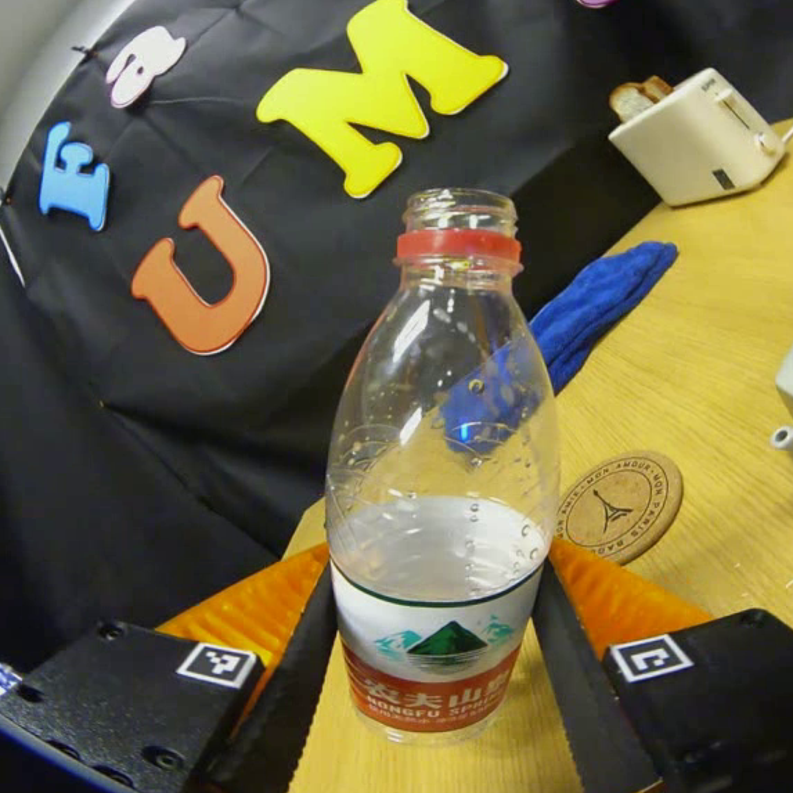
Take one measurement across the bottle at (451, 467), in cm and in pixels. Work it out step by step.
Actual size ≈ 5.4 cm
Edge pixels: (328, 467), (558, 467)
Apparent size = 558 − 328 = 230 px
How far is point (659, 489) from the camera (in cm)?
20.3
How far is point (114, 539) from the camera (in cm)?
54.3
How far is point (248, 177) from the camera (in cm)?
60.5
